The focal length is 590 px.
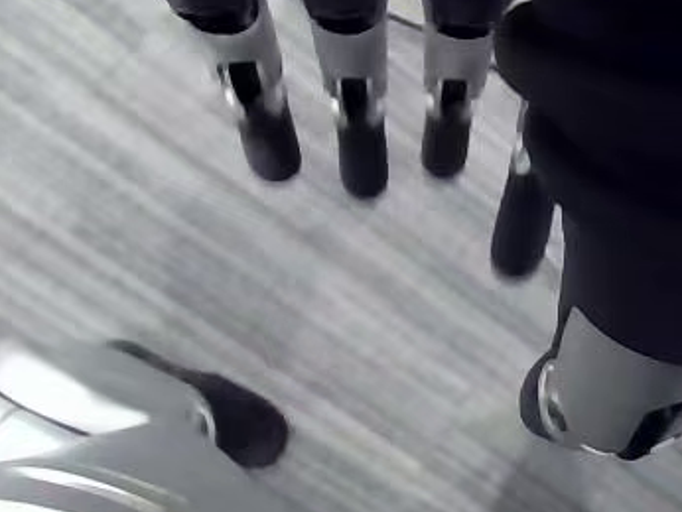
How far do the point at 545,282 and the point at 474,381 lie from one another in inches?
5.63

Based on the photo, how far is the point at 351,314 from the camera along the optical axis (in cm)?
62.1

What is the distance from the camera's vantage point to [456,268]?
0.646 meters

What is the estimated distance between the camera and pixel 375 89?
0.162 m

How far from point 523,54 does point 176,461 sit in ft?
0.640

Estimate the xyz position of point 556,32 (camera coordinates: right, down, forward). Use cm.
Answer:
(2.4, -2.5, 6.6)

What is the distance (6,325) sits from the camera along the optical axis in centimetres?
56.7

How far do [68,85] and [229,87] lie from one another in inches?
20.84

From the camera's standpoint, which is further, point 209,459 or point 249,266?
point 249,266

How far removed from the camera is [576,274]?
0.112 m

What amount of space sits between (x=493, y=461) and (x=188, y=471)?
48.8cm

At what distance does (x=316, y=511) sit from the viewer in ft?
1.915

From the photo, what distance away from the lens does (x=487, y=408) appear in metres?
0.629

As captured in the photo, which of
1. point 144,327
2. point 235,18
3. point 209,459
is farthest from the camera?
point 144,327

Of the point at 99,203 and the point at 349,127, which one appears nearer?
the point at 349,127

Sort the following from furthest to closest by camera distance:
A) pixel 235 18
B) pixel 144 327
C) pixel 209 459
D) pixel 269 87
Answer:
1. pixel 144 327
2. pixel 209 459
3. pixel 269 87
4. pixel 235 18

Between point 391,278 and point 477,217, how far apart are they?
12.4cm

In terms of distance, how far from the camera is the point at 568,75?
0.231 ft

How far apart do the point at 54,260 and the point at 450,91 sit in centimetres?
52.3

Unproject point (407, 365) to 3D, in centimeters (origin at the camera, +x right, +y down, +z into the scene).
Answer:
(7.1, 11.7, 62.2)

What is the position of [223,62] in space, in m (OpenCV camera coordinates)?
(-0.026, -0.043, 0.139)

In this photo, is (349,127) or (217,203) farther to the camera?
(217,203)

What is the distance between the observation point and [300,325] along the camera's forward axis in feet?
2.004
